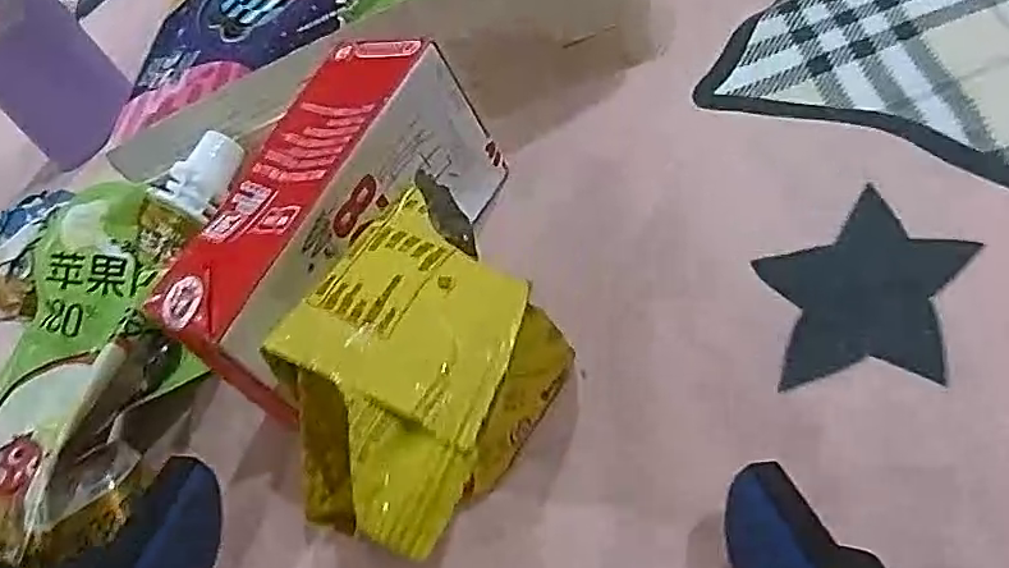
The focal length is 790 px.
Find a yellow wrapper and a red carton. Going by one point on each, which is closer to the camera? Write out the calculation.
Yellow wrapper: at (420, 363), depth ~ 11.9 cm
Red carton: at (376, 115), depth ~ 16.1 cm
Compare the depths: 11.9 < 16.1
Closer to the camera: yellow wrapper
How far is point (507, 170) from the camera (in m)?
0.199
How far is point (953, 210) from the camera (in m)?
0.130
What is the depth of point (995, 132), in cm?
13.4
